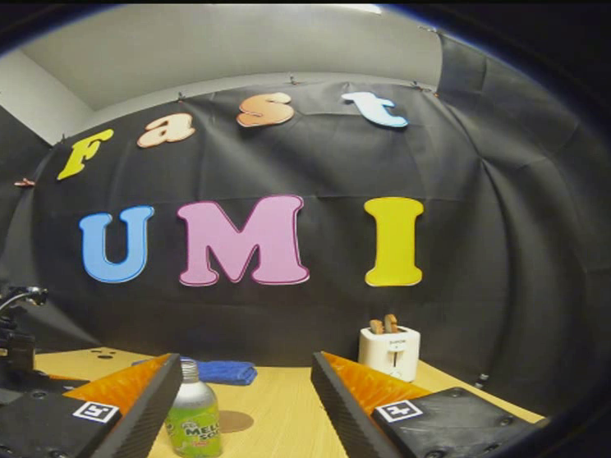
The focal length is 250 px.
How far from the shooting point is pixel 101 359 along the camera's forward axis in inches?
17.29

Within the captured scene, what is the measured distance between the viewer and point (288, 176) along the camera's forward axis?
27.52 inches

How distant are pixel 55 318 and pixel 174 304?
1.762 feet

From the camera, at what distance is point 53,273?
0.499 meters

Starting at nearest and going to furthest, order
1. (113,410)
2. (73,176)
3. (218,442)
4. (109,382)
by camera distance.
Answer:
(113,410), (109,382), (218,442), (73,176)

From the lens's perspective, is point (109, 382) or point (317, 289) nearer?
point (109, 382)

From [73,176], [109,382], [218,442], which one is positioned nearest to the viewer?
[109,382]

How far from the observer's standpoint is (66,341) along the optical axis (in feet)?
1.584

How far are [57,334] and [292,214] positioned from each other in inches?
38.92

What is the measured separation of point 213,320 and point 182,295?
0.119 m

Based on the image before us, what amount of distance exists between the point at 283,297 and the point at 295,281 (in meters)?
0.057

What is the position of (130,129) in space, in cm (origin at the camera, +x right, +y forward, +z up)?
(-62.4, 71.0, 50.1)

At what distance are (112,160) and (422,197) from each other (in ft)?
3.502

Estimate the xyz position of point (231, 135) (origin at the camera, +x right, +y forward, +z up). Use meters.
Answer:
(-0.216, 0.732, 0.357)

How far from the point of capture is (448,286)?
64.6 cm

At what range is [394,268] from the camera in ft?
2.137

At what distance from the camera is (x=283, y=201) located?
2.205ft

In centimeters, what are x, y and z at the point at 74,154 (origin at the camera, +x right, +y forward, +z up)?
(-85.6, 60.1, 42.3)

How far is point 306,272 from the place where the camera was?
0.638 m

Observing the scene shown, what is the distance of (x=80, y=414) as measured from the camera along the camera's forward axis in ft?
0.092

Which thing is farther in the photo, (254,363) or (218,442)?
(254,363)

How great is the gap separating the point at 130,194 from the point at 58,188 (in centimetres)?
33.0
